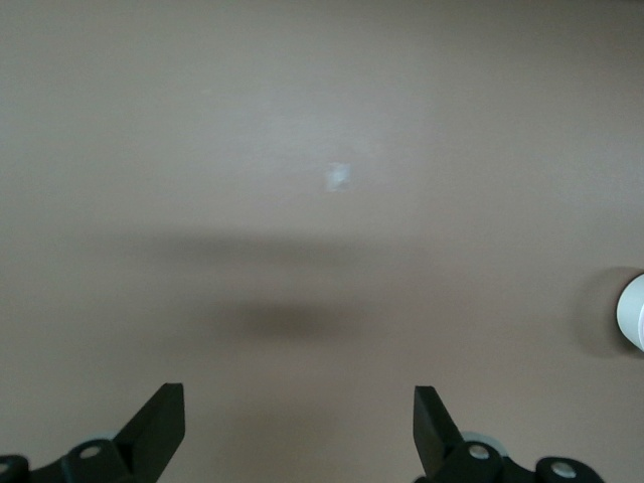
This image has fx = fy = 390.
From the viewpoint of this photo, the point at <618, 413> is 50.7 centimetres away.
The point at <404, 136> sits 42.6 centimetres from the camera.
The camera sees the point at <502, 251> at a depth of 45.7 centimetres.
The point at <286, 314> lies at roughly 44.4 centimetres from the camera.
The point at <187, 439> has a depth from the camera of 45.5 centimetres.
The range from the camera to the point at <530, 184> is 44.8 centimetres.
